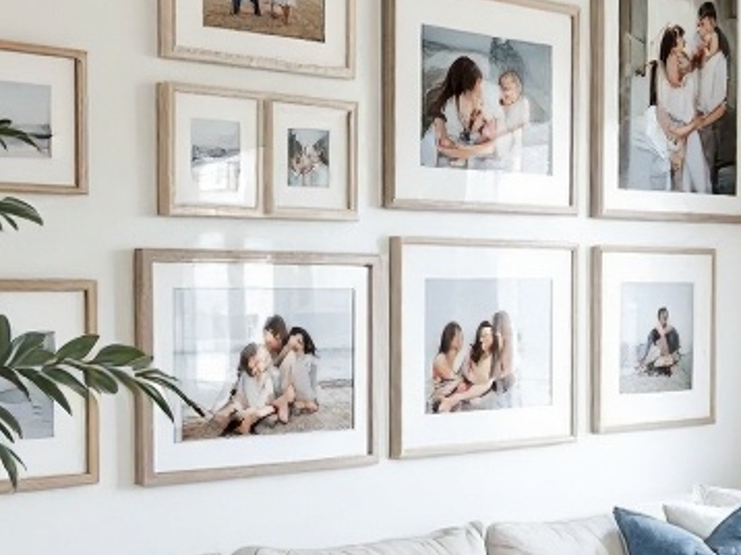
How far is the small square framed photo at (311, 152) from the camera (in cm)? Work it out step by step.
Endpoints: (308, 100), (308, 218)
True size: about 26.4 cm
Apparent size = 218 - 100 = 118 px
Focal length: about 1790 px
Depth = focal length * true size / apparent size = 1790 * 26.4 / 118 = 400.5 cm
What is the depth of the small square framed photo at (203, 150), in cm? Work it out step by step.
Endpoints: (209, 91), (209, 216)
True size: about 26.4 cm
Apparent size = 216 - 91 = 125 px
Depth = focal length * true size / apparent size = 1790 * 26.4 / 125 = 378.0 cm
